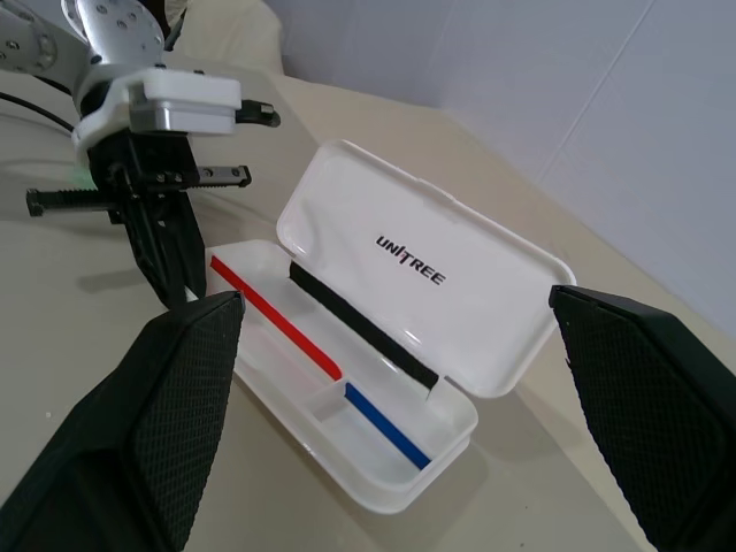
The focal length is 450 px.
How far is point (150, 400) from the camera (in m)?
0.060
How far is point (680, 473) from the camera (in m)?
0.062
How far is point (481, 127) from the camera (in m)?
0.836
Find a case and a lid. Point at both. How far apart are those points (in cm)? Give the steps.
Case: pixel (395, 293), depth ≈ 31.2 cm
Lid: pixel (441, 276), depth ≈ 29.7 cm
Offset across the image ≈ 3.2 cm
Depth offset = 31.2 - 29.7 = 1.5 cm
Distance = √(offset across the image² + depth offset²) = √(3.2² + 1.5²) = 3.5 cm
